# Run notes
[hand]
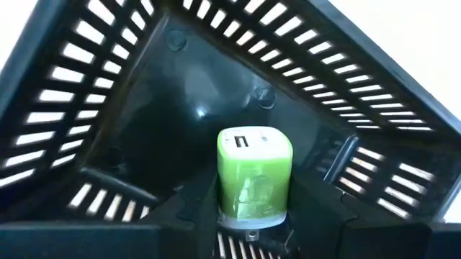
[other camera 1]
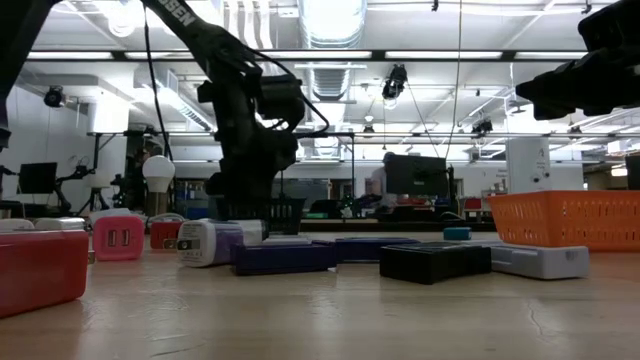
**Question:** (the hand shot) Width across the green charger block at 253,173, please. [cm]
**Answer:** About 2.6 centimeters, judging by the image.

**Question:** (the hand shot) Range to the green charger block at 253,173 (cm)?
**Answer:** Looks like 8.4 centimeters.

